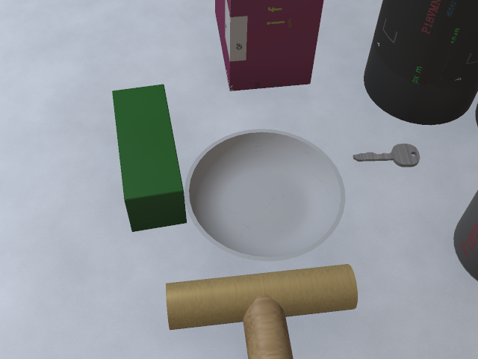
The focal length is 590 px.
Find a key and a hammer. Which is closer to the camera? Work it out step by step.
Key: pixel (396, 155), depth: about 42.7 cm
Hammer: pixel (261, 303), depth: about 33.3 cm
Comparison: 33.3 < 42.7
Closer: hammer
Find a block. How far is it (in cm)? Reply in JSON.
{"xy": [148, 158], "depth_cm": 37.7}
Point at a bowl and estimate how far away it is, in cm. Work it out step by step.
Position in the image: (264, 194)
Edges: (184, 194), (344, 194)
Apparent size = 344 - 184 = 160 px
Real size: about 10.4 cm
Distance = focal length * real size / apparent size = 590 * 10.4 / 160 = 38.4 cm
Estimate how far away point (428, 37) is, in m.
0.388
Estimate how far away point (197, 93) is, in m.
0.465
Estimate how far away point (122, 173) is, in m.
0.370
